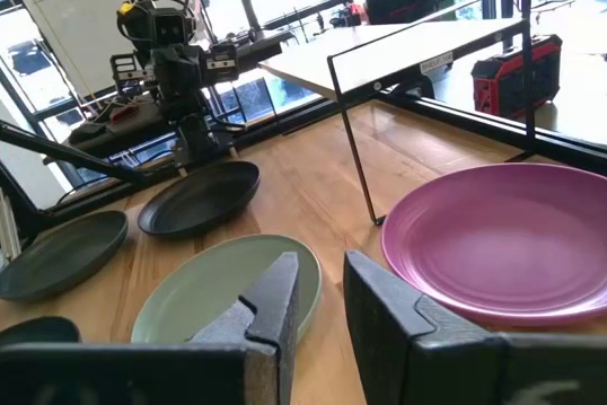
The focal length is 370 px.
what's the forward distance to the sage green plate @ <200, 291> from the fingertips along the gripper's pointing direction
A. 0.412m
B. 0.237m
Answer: B. 0.237m
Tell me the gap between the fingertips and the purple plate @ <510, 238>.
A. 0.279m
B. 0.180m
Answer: A. 0.279m
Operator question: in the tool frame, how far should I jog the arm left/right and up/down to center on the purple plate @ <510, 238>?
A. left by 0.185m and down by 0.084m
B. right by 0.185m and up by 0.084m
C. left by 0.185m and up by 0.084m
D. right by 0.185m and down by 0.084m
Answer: D. right by 0.185m and down by 0.084m
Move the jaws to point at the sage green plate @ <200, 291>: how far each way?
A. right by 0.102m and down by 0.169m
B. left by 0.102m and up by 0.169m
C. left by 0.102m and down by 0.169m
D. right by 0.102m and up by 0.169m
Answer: C. left by 0.102m and down by 0.169m
